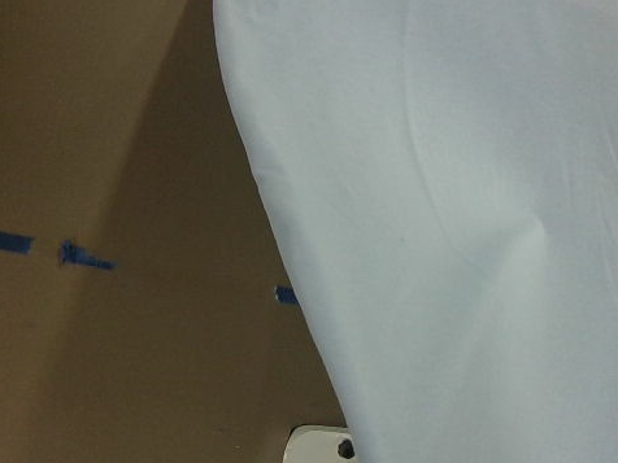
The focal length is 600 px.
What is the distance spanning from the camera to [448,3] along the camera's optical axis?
0.43 meters

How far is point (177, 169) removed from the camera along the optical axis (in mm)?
379

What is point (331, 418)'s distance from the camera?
15.83 inches

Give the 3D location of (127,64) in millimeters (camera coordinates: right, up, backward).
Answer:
(-108, 100, -373)

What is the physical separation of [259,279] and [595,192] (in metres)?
0.27

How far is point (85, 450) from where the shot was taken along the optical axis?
36.4cm

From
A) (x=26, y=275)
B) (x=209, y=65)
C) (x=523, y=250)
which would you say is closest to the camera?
(x=26, y=275)

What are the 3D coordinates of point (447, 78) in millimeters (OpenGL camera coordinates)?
(98, 109, -427)

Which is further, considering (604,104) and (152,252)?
(604,104)

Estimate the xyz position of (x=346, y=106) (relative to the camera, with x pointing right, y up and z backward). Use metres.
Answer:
(0.025, 0.083, -0.407)

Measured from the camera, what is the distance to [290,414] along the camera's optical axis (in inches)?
15.55

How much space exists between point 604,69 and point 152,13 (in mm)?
335

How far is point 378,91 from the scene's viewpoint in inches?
16.25

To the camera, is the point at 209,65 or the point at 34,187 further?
the point at 209,65

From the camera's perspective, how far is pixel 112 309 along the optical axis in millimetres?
370

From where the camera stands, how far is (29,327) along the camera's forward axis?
0.36 meters

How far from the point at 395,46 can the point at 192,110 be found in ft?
0.48

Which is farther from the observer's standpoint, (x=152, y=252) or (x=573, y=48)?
(x=573, y=48)

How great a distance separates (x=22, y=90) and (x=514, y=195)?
330 millimetres

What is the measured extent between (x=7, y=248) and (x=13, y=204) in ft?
0.08

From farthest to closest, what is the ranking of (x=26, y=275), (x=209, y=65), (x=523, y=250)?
(x=523, y=250)
(x=209, y=65)
(x=26, y=275)

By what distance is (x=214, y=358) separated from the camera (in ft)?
1.26

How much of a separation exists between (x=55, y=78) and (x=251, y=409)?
23.2 centimetres
